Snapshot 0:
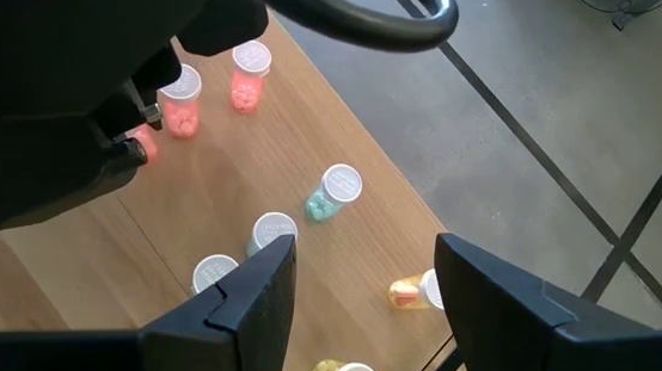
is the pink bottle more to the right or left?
left
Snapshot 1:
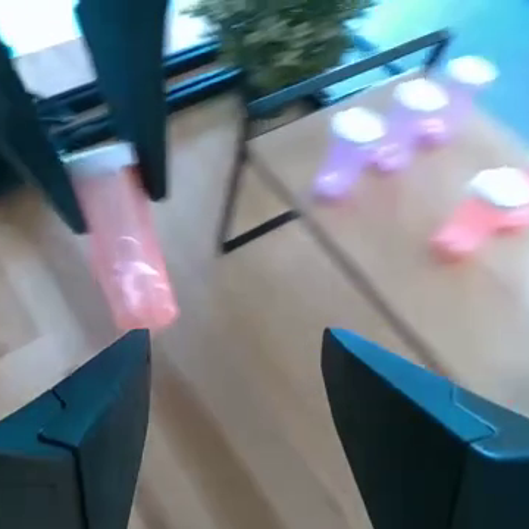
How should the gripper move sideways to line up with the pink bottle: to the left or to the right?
left
